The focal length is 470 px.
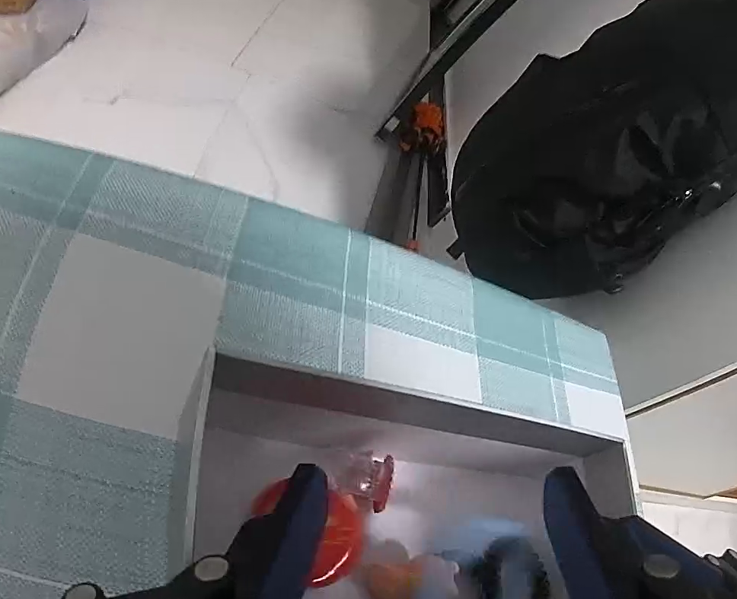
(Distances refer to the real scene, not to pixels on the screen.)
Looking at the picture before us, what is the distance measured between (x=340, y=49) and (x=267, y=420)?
1.320 metres

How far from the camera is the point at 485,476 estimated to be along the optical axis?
21.2 cm

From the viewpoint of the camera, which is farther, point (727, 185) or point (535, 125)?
point (535, 125)

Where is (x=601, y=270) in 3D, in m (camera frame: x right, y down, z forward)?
(0.227, -0.034, 0.422)

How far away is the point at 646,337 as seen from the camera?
17.25 inches

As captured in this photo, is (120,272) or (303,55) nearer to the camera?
(120,272)

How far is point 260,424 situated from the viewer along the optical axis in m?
0.159

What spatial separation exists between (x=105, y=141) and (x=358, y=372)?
29.13 inches

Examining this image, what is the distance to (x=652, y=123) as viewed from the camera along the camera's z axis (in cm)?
33.2

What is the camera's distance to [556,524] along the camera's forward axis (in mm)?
94

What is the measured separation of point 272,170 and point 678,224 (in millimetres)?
697

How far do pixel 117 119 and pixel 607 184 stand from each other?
0.798 metres

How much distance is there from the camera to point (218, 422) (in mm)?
158

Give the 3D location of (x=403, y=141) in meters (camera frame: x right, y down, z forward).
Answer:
(0.073, -0.367, 1.045)

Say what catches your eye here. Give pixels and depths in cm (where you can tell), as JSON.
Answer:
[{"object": "black backpack", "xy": [631, 148], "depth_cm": 35.4}, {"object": "red ring", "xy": [339, 540]}, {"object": "open grey box", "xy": [403, 396], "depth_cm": 14.2}, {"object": "teal checked tablecloth", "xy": [52, 377], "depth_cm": 14.2}]

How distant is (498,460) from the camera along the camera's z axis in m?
0.198

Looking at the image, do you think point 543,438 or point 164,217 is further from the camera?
point 164,217

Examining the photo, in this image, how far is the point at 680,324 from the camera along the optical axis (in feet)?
1.325
